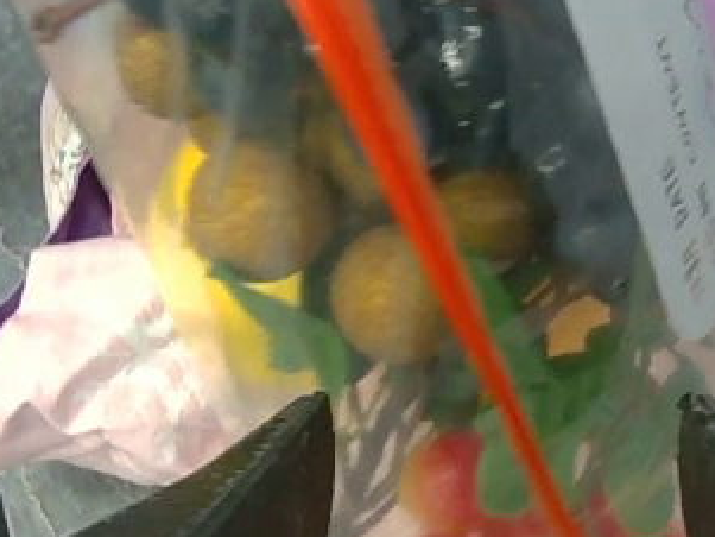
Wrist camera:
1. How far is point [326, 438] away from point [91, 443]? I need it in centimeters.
roughly 21.7 cm
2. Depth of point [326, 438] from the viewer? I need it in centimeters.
roughly 14.2 cm
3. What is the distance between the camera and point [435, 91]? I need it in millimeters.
roughly 127 mm
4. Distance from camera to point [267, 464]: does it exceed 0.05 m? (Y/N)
Y
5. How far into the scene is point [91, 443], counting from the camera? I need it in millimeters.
roughly 338 mm
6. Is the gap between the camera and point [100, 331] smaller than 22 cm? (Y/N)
N
